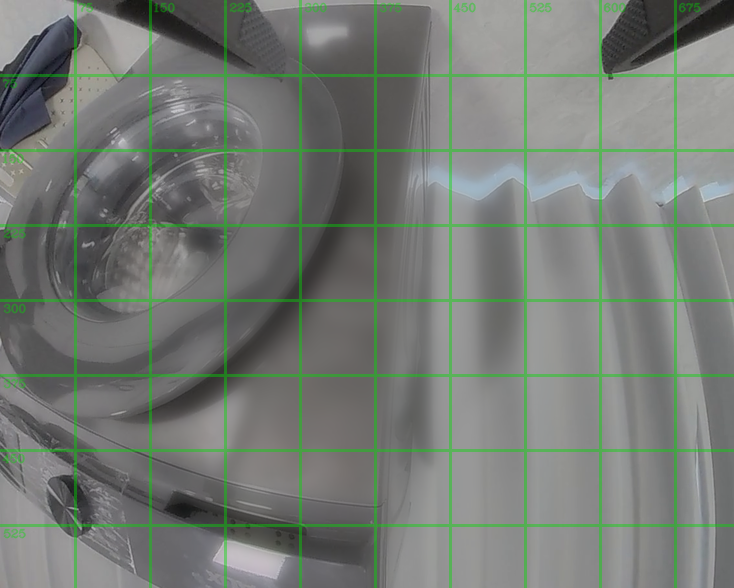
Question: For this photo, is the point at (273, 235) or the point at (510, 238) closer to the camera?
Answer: the point at (273, 235)

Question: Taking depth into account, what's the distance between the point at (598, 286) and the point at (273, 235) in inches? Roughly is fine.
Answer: 31 inches

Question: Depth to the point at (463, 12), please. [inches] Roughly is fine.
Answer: 18 inches

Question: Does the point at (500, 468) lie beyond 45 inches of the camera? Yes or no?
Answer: no

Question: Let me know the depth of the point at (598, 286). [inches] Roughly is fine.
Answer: 29 inches

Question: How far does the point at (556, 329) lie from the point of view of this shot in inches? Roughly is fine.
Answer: 30 inches

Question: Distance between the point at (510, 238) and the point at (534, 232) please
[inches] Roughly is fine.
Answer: 4 inches

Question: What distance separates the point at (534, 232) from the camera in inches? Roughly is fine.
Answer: 33 inches

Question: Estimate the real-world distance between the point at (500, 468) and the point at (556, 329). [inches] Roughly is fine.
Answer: 14 inches

